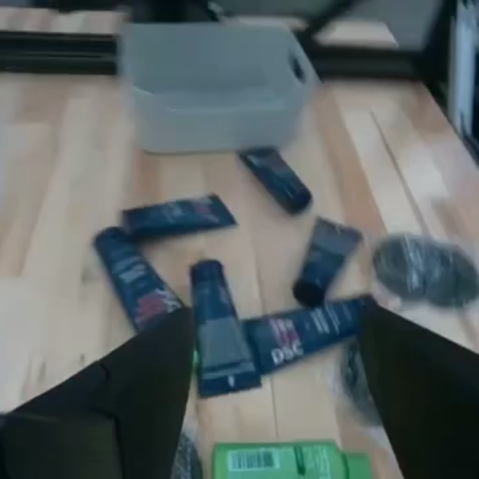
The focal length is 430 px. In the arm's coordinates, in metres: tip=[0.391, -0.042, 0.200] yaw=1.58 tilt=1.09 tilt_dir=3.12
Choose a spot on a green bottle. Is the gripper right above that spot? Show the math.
Green bottle: at (273, 461)
Going straight down, the gripper lands: below the image
Gap right in the image ≈ 0.018 m
Gap up in the image ≈ 0.017 m
Image right, in the arm's axes = (cos(yaw), sin(yaw)) = (cos(1.58), sin(1.58)) = (-0.009, 1.000)
Image up, in the arm's axes = (-sin(yaw), cos(yaw)) = (-1.000, -0.009)
Move = gap right × image right + gap up × image up = 0.018 × (-0.009, 1.000) + 0.017 × (-1.000, -0.009) = (-0.017, 0.018) m
Target = tip + move = (0.391, -0.042) + (-0.017, 0.018) = (0.374, -0.024) m
Distance to move = √((-0.017)² + 0.018²) = 0.025 m
Lined up (within 0.02 m)? 0.025 ≥ 0.02, so no
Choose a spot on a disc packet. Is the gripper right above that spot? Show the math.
Disc packet: at (426, 266)
Going straight down, the gripper lands: below the image
Gap right in the image ≈ 0.166 m
Gap up in the image ≈ 0.183 m
Image right, in the arm's axes = (cos(yaw), sin(yaw)) = (cos(1.58), sin(1.58)) = (-0.009, 1.000)
Image up, in the arm's axes = (-sin(yaw), cos(yaw)) = (-1.000, -0.009)
Move = gap right × image right + gap up × image up = 0.166 × (-0.009, 1.000) + 0.183 × (-1.000, -0.009) = (-0.184, 0.164) m
Target = tip + move = (0.391, -0.042) + (-0.184, 0.164) = (0.207, 0.122) m
Distance to move = √((-0.184)² + 0.164²) = 0.246 m
Lined up (within 0.02 m)? 0.246 ≥ 0.02, so no
